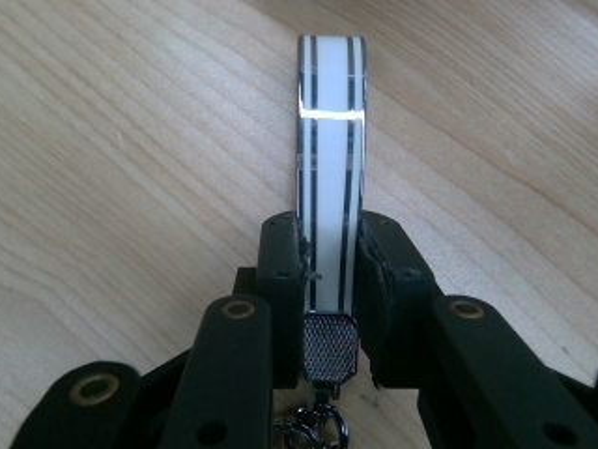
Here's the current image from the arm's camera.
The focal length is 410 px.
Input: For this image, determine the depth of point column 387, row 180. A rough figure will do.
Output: 12cm.
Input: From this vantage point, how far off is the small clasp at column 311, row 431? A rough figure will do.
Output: 9cm.
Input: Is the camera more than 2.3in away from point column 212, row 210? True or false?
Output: True.
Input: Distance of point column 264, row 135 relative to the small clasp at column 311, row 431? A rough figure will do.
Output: 8cm.
